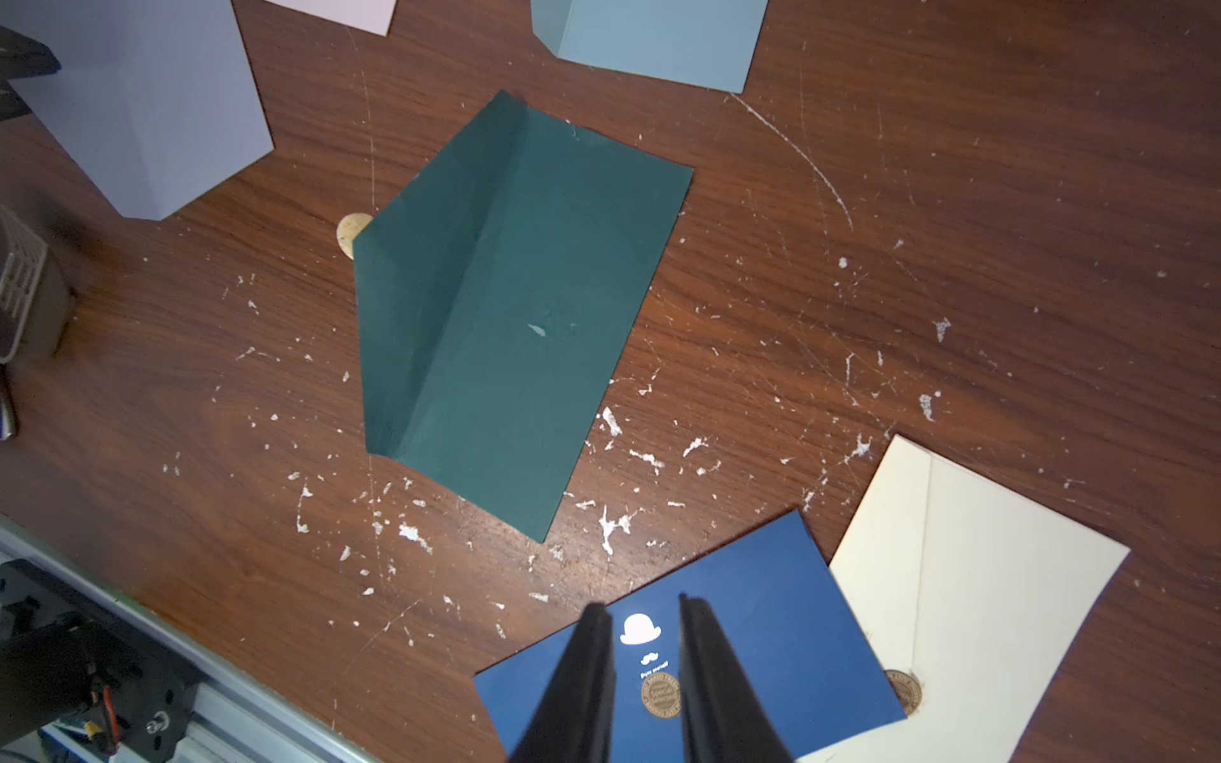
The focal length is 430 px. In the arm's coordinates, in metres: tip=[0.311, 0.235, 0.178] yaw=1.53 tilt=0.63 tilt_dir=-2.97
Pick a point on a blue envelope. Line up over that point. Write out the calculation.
Blue envelope: pixel (795, 636)
Where the gripper would land: (665, 517)
Offset right in the image ≈ 0.069 m
Offset up in the image ≈ -0.055 m
Image right, in the arm's axes = (cos(yaw), sin(yaw)) = (cos(1.53), sin(1.53)) = (0.041, 0.999)
Image up, in the arm's axes = (-sin(yaw), cos(yaw)) = (-0.999, 0.041)
Move = offset right * image right + offset up * image up = 0.069 * (0.041, 0.999) + (-0.055) * (-0.999, 0.041) = (0.058, 0.067) m
Goal = tip + move = (0.311, 0.235) + (0.058, 0.067) = (0.369, 0.302) m
Distance to move = sqrt(0.058^2 + 0.067^2) = 0.089 m
Lined up already (within 0.02 m)? 0.089 >= 0.02, so no
